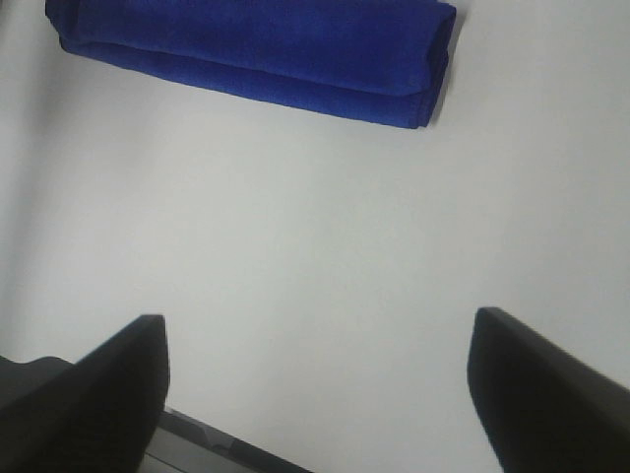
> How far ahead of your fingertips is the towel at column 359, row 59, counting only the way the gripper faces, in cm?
about 25.1 centimeters
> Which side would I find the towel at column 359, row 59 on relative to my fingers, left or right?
right
